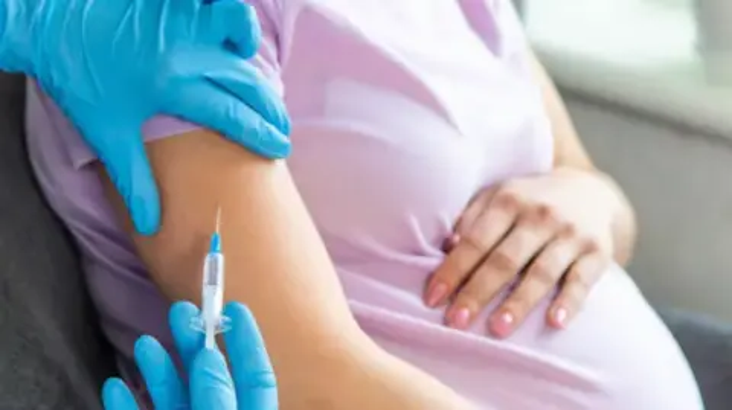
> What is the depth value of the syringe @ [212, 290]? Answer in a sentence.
The distance between the lens and the syringe @ [212, 290] is 1.26 m.
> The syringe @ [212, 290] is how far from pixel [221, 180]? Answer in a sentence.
From pixel [221, 180] to the syringe @ [212, 290] it is 0.10 m.
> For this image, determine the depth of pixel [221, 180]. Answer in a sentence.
The estimated depth of pixel [221, 180] from the camera is 1.31 m.
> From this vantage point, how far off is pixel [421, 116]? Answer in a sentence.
The camera is separated from pixel [421, 116] by 1.47 m.
